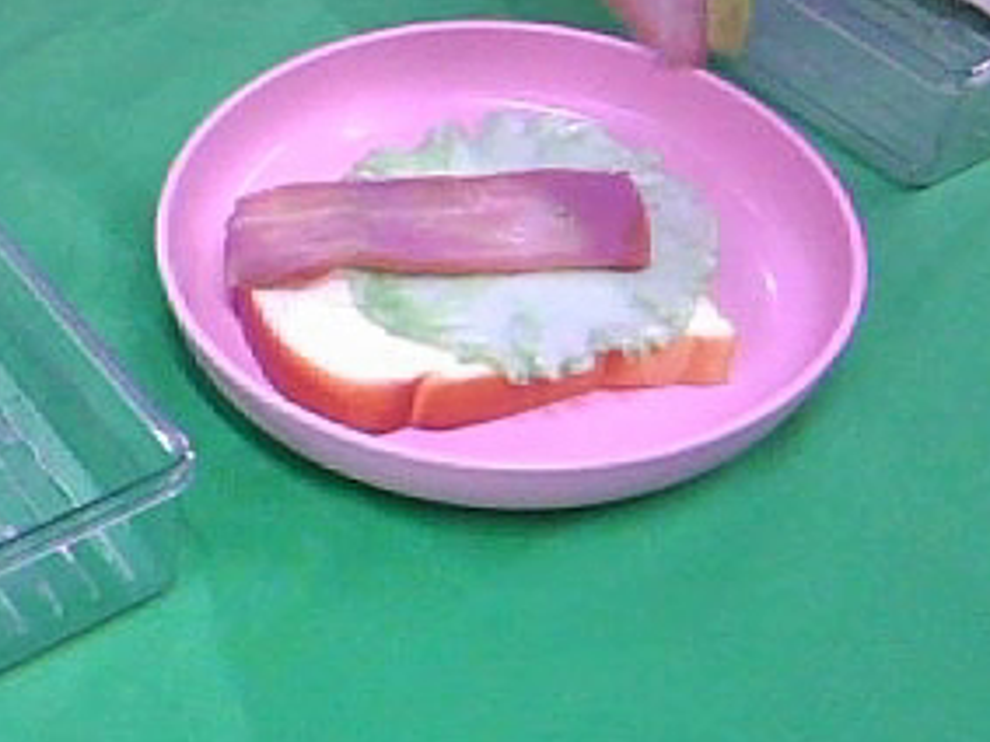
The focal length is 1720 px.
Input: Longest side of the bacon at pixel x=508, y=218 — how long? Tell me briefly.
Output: around 4.9 inches
